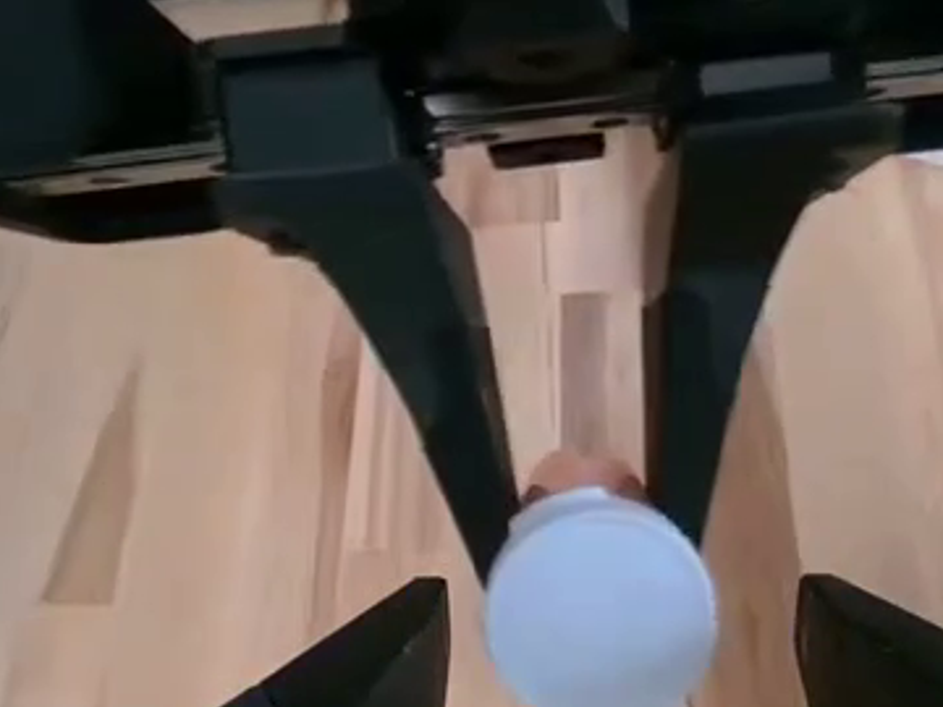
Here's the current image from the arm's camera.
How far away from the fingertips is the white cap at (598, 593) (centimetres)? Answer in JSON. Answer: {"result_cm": 1.2}
